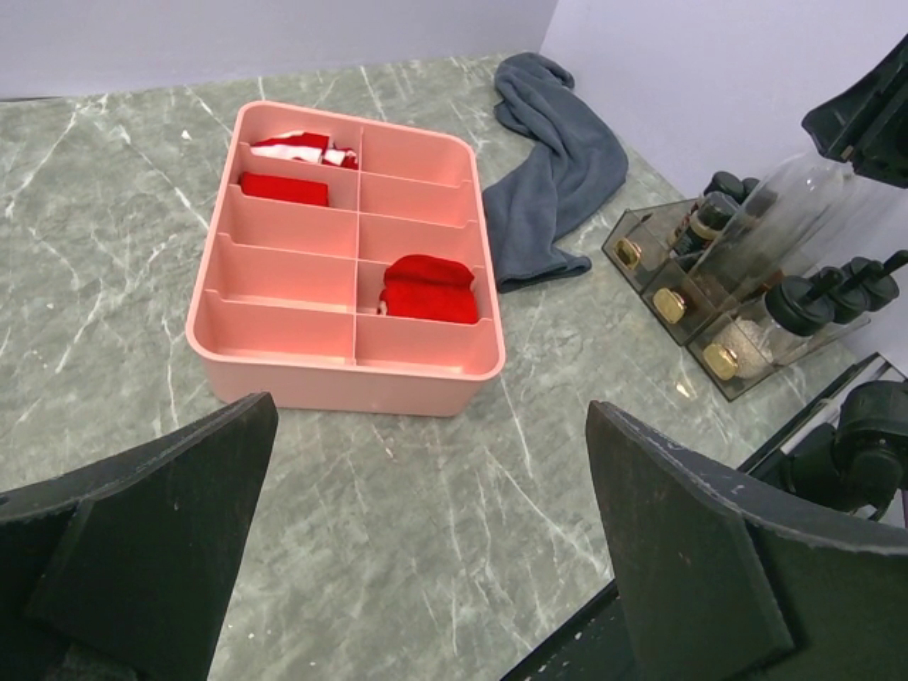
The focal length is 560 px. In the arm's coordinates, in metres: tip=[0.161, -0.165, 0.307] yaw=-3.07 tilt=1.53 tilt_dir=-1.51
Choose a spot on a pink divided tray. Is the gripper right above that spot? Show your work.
Pink divided tray: pixel (353, 383)
Going straight down, the gripper lands at: (321, 622)
Error right in the picture ≈ -0.004 m
Error up in the picture ≈ 0.154 m
Picture right, in the arm's axes = (cos(yaw), sin(yaw)) = (cos(-3.07), sin(-3.07)) = (-0.997, -0.072)
Picture up, in the arm's axes = (-sin(yaw), cos(yaw)) = (0.072, -0.997)
Move = error right × picture right + error up × picture up = -0.004 × (-0.997, -0.072) + 0.154 × (0.072, -0.997) = (0.015, -0.153) m
Target = tip + move = (0.161, -0.165) + (0.015, -0.153) = (0.176, -0.318) m
Distance to move = √(0.015² + (-0.153)²) = 0.154 m
Lined up (within 0.02 m)? 0.154 ≥ 0.02, so no
